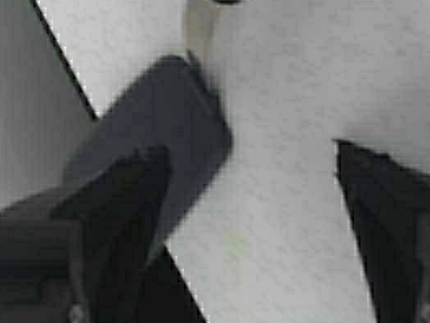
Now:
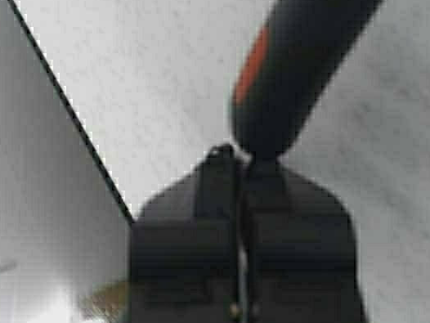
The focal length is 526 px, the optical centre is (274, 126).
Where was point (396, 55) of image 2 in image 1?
out of view
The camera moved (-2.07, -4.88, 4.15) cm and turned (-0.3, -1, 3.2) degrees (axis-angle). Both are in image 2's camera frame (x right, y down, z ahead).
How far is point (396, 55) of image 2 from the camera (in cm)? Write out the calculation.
Match in image 1: out of view, so can't triangulate
Depth ≈ 11.7 cm
